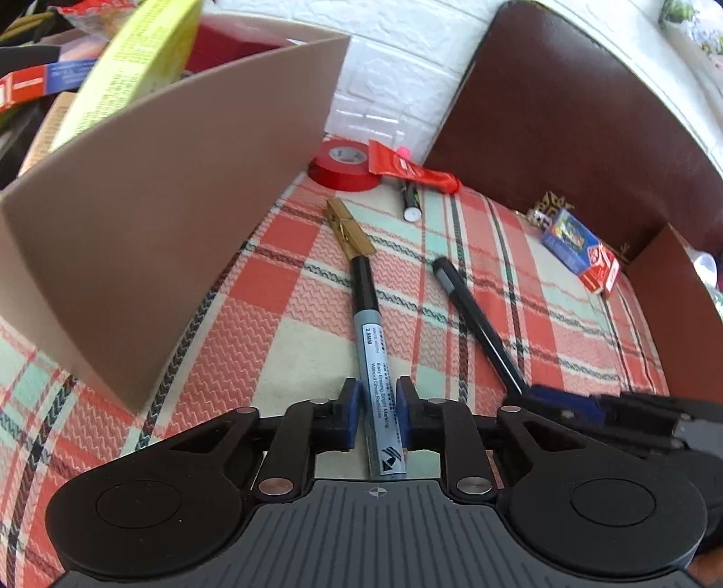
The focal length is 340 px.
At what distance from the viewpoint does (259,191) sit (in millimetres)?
180

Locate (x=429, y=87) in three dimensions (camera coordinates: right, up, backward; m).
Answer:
(0.062, 0.253, -0.328)

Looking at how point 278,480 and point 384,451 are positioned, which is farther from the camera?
point 384,451

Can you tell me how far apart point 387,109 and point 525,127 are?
16.6 cm

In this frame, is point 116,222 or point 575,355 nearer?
point 116,222

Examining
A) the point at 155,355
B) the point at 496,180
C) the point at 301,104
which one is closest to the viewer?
the point at 155,355

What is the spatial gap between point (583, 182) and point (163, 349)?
46.2cm

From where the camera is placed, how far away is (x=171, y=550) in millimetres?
37

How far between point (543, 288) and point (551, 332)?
0.054 m

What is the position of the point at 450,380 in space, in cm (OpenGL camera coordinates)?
(4.4, -4.3, -19.2)

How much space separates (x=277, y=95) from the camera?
5.39 inches

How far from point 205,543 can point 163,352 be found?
11.4 cm

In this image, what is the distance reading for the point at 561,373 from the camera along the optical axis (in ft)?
0.741

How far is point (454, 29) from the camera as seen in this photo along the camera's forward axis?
0.270 meters

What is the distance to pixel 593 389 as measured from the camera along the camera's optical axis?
229mm

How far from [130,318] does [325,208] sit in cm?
18.1

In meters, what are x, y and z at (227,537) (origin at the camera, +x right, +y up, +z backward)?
(-0.025, -0.040, -0.044)

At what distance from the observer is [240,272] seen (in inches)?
7.24

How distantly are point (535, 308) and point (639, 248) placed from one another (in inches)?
12.22

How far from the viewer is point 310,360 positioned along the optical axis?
16.8cm

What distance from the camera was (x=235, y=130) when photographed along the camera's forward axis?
0.116 m

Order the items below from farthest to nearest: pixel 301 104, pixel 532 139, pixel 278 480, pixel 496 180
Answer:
pixel 496 180 > pixel 532 139 > pixel 301 104 > pixel 278 480

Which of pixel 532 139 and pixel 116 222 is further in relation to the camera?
pixel 532 139
